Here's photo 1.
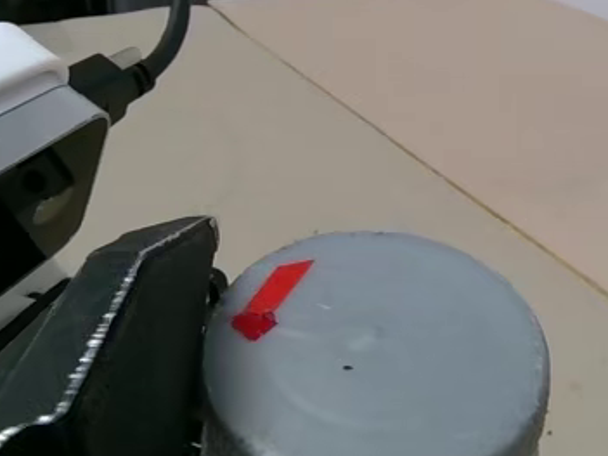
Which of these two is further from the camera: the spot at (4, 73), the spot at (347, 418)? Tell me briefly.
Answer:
The farther one is the spot at (4, 73).
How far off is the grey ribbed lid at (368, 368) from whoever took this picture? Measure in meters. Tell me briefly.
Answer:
0.087 metres or so.
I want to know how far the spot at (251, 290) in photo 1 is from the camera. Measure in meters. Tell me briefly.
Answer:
It's about 0.097 metres away.
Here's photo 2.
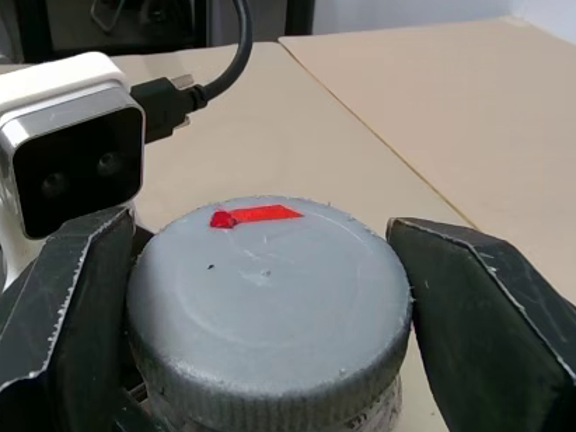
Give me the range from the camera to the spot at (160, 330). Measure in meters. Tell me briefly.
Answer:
0.081 metres from the camera.
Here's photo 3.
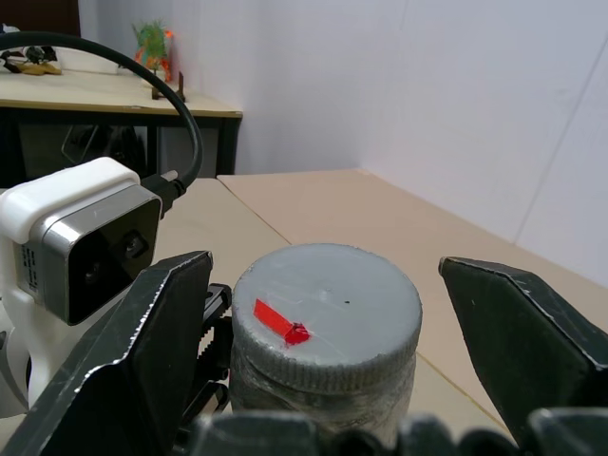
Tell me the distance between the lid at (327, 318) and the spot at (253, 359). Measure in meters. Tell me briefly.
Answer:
roughly 0.017 metres
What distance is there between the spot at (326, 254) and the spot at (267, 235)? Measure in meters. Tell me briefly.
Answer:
About 0.435 metres.
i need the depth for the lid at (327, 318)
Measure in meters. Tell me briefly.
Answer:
0.078 metres or so.
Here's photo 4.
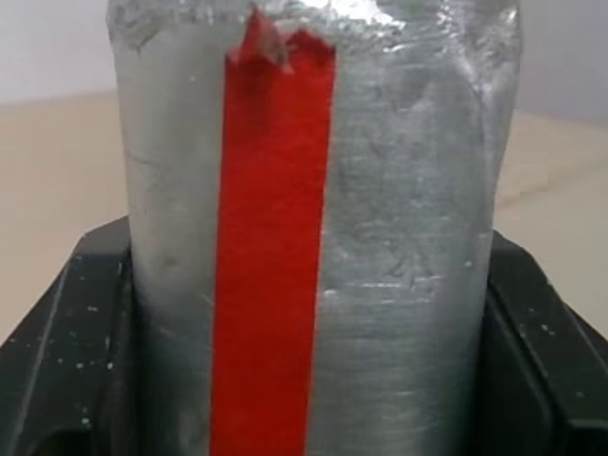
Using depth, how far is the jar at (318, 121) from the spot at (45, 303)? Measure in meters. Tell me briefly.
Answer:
Roughly 0.034 metres in a straight line.
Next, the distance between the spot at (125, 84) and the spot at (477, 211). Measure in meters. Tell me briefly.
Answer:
Close to 0.037 metres.
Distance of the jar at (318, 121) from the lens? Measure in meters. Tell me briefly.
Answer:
Estimated at 0.059 metres.
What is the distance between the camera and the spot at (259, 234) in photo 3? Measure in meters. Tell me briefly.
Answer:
I'd estimate 0.529 metres.
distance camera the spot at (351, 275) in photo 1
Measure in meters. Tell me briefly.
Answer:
About 0.100 metres from the camera.
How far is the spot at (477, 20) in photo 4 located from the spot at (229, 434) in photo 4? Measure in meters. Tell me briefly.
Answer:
I'd say 0.045 metres.
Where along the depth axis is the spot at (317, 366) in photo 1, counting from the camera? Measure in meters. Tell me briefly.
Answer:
Close to 0.087 metres.
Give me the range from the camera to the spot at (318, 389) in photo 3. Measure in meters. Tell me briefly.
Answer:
The camera is 0.071 metres from the spot at (318, 389) in photo 3.
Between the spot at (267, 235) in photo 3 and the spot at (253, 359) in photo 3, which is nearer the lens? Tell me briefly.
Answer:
That's the spot at (253, 359) in photo 3.
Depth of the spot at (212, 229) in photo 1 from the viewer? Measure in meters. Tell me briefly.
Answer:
Looks like 0.101 metres.
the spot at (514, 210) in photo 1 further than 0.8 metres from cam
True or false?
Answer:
false
